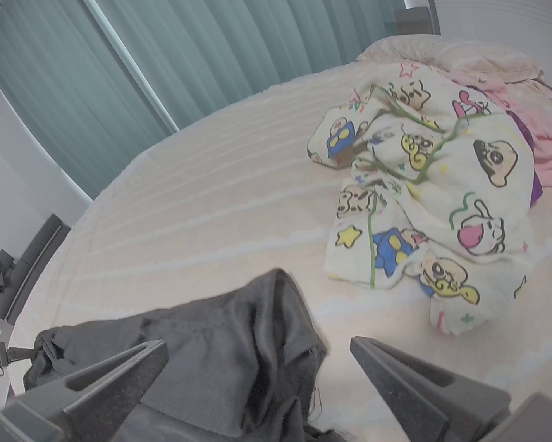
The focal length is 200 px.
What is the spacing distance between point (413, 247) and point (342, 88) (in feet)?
1.882

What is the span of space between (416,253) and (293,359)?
0.372ft

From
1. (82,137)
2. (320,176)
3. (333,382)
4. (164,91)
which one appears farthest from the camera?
(82,137)

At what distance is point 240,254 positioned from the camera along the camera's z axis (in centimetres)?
22.0

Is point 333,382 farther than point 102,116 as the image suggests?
No

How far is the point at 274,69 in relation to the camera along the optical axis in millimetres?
1157

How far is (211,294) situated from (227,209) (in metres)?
0.135

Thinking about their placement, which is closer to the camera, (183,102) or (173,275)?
(173,275)

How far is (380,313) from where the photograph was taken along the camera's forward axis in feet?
0.435

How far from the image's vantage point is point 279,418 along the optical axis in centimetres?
8.5

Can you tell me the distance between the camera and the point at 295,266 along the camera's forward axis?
0.185 m

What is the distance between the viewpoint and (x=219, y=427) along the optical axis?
86 mm

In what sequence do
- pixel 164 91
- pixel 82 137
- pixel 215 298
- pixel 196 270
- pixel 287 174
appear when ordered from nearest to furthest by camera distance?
pixel 215 298
pixel 196 270
pixel 287 174
pixel 164 91
pixel 82 137

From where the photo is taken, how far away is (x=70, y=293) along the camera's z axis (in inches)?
12.34

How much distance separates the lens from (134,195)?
553 mm

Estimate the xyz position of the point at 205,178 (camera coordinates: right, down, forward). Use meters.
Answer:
(-0.145, -0.092, 0.404)

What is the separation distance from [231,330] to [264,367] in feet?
0.139

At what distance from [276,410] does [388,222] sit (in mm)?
153

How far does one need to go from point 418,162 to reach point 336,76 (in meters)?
0.734

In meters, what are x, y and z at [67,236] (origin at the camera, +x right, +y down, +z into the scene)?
(-1.045, 0.048, 0.696)

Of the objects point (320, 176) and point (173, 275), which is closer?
point (173, 275)

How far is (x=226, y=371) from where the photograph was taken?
117 mm

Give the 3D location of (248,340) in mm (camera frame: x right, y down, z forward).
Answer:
(-19, 88, 132)
